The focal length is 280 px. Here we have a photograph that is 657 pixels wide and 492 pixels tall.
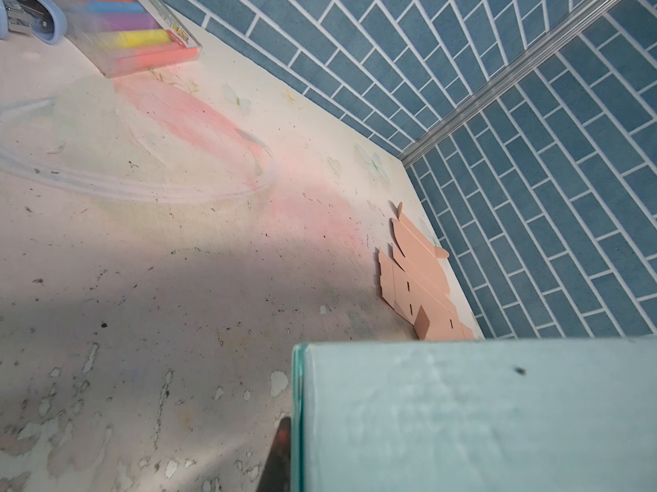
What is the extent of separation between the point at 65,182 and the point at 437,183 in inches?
34.12

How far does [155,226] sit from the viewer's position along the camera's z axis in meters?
0.212

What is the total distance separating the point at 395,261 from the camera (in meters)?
0.514

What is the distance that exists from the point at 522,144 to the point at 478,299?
373 mm

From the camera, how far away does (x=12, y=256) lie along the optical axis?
141 mm

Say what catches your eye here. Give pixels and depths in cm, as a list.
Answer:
- blue panel (494, 417): 6.4 cm

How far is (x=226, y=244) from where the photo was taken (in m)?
0.256

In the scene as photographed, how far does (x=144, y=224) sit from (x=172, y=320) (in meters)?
0.076

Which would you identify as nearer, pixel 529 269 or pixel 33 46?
pixel 33 46

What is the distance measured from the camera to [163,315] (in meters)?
0.185

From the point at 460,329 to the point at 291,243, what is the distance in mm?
448

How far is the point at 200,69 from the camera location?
1.168 feet

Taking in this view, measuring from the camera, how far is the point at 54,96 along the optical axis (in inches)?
7.97

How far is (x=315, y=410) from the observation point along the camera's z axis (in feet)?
0.206

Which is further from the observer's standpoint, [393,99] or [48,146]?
[393,99]

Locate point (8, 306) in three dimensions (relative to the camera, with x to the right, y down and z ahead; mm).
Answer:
(-173, 30, 130)

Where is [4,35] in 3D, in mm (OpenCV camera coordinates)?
(-239, -146, 194)

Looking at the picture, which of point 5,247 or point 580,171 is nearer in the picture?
point 5,247
